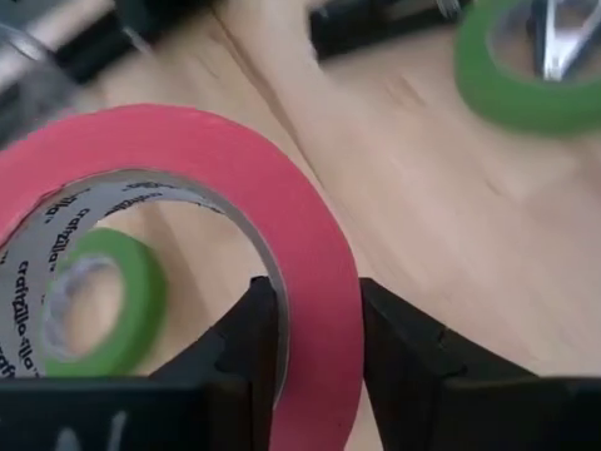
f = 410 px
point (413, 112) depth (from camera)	11.3 in
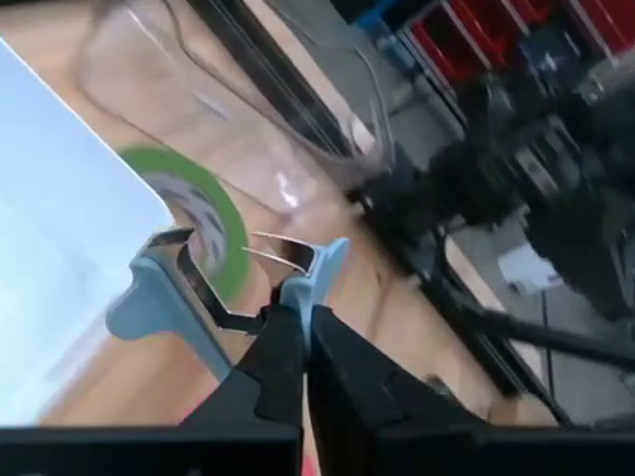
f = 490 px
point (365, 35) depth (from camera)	154.5 in
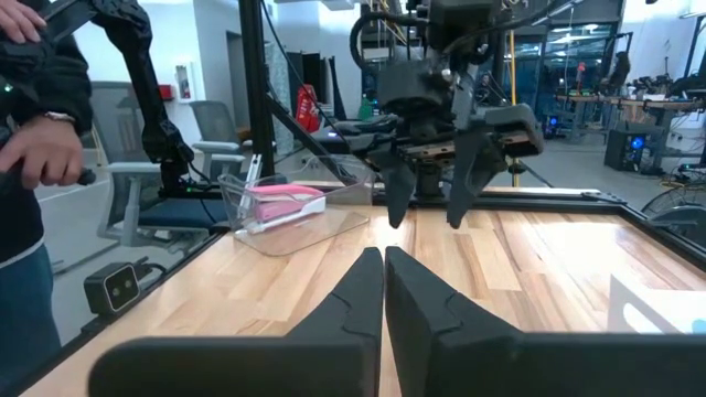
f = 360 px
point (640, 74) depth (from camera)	177.0 in
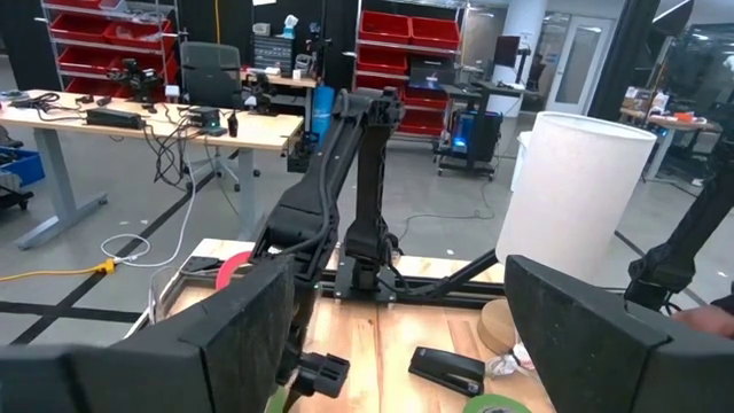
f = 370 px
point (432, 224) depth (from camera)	123.5 in
